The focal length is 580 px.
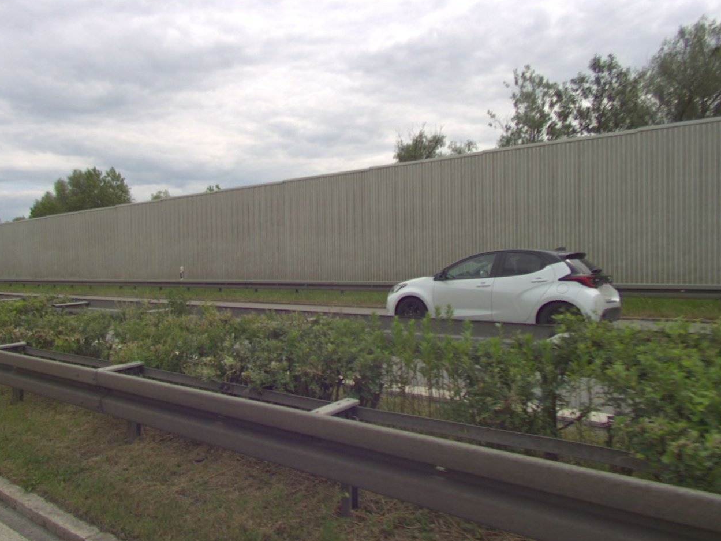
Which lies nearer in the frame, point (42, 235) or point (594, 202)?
point (594, 202)

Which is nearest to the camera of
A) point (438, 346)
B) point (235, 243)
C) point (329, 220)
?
point (438, 346)

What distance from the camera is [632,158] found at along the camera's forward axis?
618 inches

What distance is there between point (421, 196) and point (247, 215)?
26.2 feet

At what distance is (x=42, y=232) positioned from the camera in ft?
111

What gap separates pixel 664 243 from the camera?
15.4 metres

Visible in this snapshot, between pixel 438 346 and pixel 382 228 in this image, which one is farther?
pixel 382 228

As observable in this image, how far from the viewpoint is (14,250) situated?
36490 mm

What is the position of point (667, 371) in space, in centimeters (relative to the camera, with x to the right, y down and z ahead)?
(144, 47, 298)

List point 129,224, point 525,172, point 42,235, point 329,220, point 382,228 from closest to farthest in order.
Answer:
1. point 525,172
2. point 382,228
3. point 329,220
4. point 129,224
5. point 42,235

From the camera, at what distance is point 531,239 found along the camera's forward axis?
17.1 m

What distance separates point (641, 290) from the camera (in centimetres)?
880

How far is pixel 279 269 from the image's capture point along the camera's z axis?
73.9 ft

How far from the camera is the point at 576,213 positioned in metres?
16.4

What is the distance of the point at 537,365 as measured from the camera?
311 centimetres

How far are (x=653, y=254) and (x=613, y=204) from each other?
1552 mm

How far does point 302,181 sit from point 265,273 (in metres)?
4.00

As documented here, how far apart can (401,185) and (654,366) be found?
54.8 feet

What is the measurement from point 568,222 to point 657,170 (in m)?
2.34

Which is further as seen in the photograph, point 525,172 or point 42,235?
point 42,235

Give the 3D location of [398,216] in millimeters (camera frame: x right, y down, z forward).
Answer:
(1177, -1741, 19464)

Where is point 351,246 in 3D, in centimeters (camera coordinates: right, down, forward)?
(-37, -82, 2061)

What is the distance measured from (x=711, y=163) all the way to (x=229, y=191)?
54.2 ft
